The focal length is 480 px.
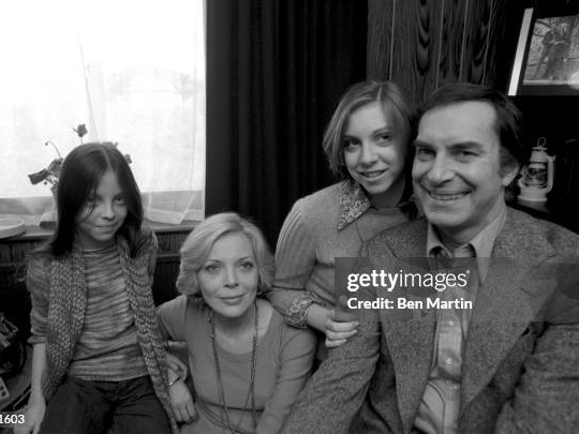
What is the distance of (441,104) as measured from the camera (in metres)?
1.11

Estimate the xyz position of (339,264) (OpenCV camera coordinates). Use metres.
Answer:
(0.14, 0.13, 1.37)

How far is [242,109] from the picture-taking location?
240 centimetres

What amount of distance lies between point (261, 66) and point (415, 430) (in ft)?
6.01

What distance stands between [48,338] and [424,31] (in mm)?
1930

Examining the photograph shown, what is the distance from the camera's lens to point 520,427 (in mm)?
962

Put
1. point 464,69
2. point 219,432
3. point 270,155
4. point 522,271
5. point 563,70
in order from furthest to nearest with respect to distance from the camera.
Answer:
point 270,155 > point 464,69 > point 563,70 > point 219,432 > point 522,271

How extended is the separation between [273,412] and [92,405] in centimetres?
55

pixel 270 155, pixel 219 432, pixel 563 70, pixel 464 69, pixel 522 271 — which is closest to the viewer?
pixel 522 271

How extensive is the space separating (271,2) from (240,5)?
0.15m

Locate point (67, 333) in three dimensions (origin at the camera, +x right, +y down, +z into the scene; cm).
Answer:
(-68, 36, 147)

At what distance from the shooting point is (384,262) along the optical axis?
4.00ft

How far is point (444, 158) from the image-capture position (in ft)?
3.59

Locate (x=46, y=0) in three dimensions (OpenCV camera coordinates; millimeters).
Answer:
(-1099, -980, 2162)

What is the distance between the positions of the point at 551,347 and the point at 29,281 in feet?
4.89

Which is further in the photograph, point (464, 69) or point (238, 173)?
point (238, 173)

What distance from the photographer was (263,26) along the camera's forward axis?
2.34m

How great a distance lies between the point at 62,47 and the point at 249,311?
5.24ft

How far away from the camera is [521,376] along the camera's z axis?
3.29 feet

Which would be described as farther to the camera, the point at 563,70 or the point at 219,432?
the point at 563,70

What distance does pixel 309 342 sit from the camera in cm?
141

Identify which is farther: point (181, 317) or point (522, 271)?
point (181, 317)

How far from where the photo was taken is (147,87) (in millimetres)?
2334
